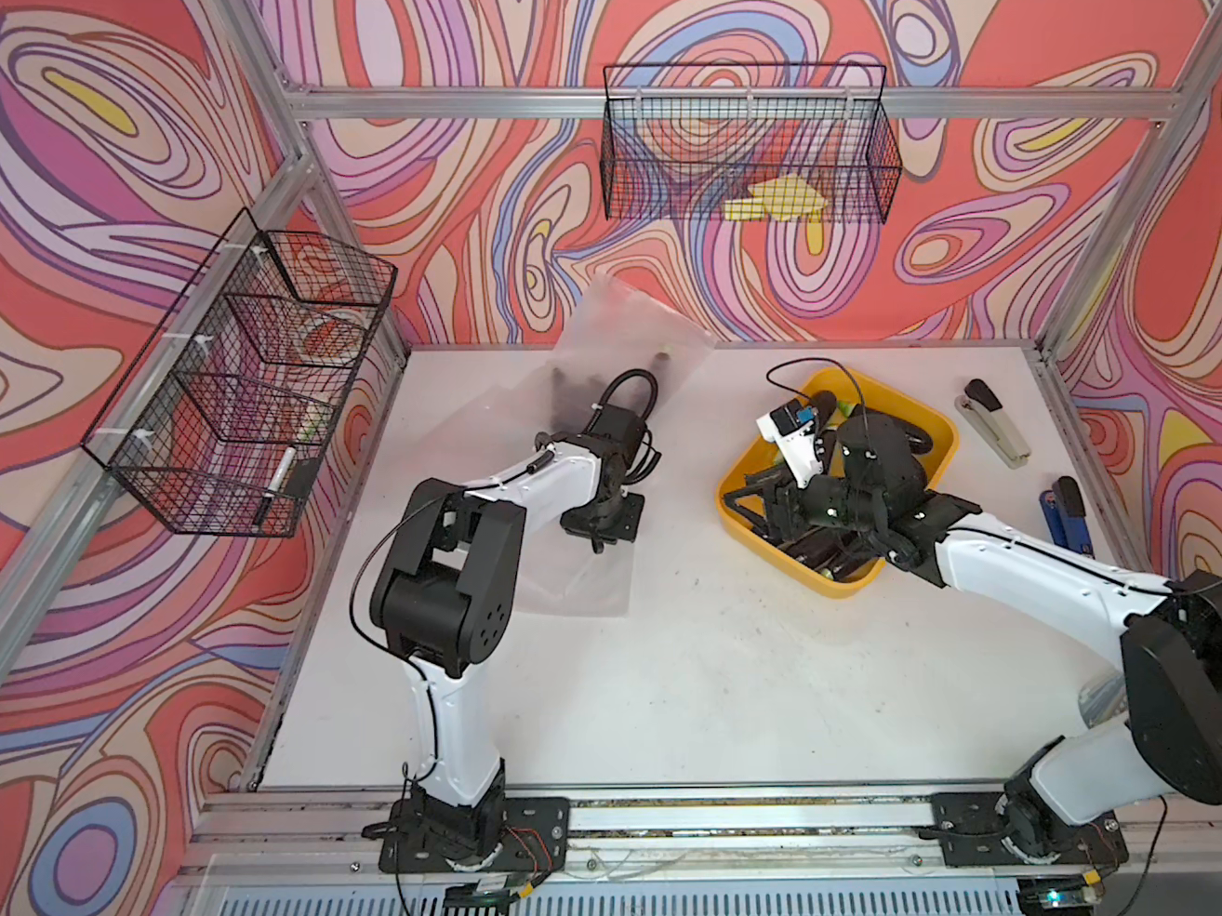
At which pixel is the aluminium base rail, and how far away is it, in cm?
(238, 842), 75.8 cm
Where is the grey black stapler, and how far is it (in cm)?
(976, 405), 109.7 cm
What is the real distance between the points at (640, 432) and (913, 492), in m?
0.339
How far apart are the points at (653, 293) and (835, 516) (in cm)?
59.5
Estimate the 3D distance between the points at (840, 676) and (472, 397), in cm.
72.7
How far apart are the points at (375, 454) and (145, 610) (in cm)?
43.8
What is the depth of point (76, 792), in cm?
61.2
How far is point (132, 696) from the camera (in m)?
0.678
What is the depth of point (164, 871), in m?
0.709
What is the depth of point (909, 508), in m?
0.662
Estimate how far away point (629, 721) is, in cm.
83.6
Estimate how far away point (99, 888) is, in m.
0.636
